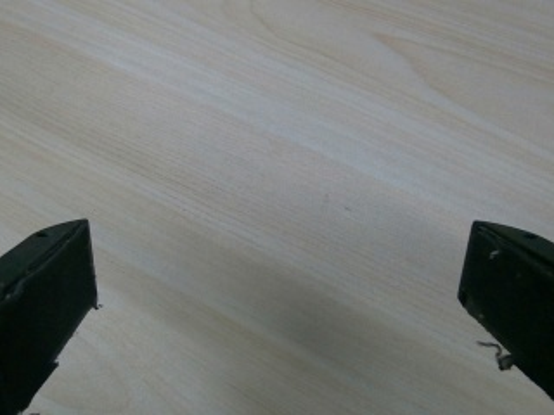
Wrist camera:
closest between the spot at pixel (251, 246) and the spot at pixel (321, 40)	the spot at pixel (251, 246)
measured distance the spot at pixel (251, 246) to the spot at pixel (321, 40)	10.8 cm
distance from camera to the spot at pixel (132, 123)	17.5 cm
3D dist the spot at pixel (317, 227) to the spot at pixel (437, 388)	7.4 cm
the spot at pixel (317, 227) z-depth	16.1 cm
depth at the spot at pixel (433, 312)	15.2 cm
